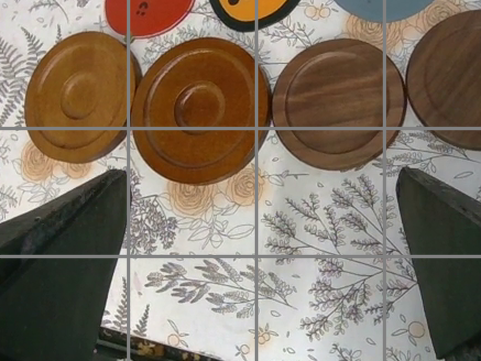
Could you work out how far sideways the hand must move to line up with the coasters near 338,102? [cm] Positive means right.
+4.9

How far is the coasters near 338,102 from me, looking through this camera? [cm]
31.7

